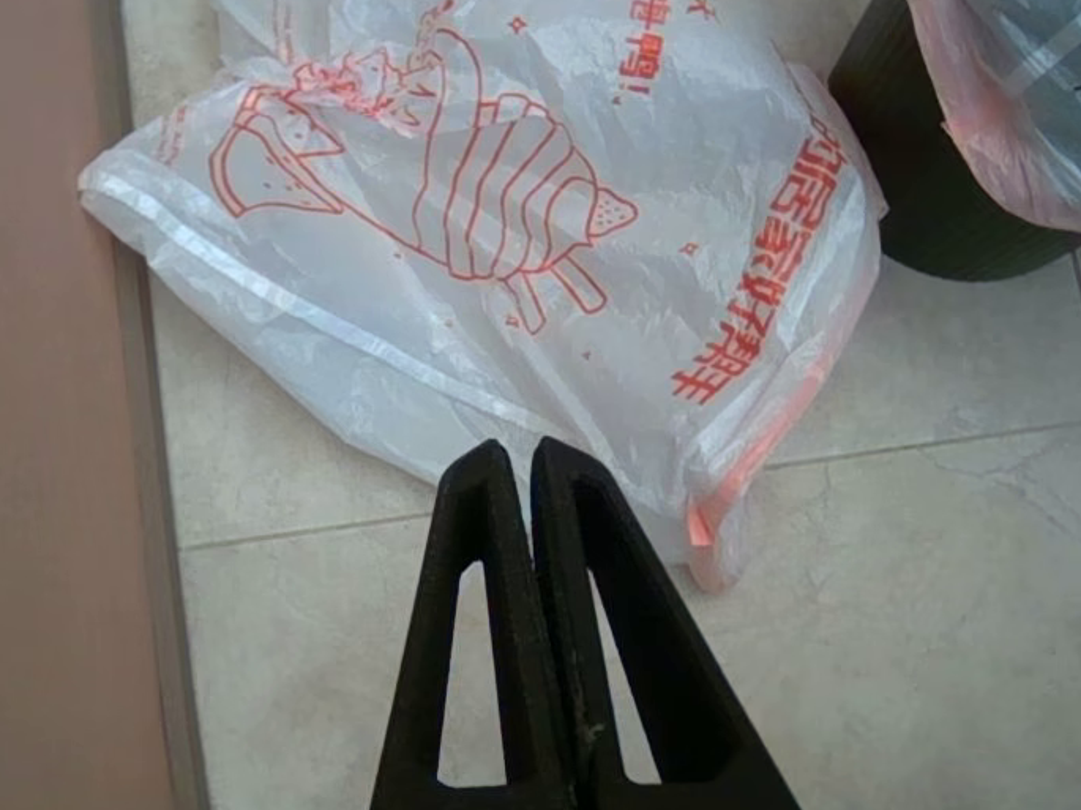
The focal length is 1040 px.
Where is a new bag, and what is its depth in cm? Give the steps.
Position in the image: (502, 239)
Edge pixels: (215, 75), (839, 358)
Apparent span = √((839 − 215)² + (358 − 75)²) = 685 px
True span ≈ 39.9 cm
Depth = focal length × true span ÷ apparent span = 1040 × 39.9 ÷ 685 = 60.6 cm
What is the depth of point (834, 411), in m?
0.681
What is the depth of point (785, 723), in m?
0.653
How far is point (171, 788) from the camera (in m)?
0.600
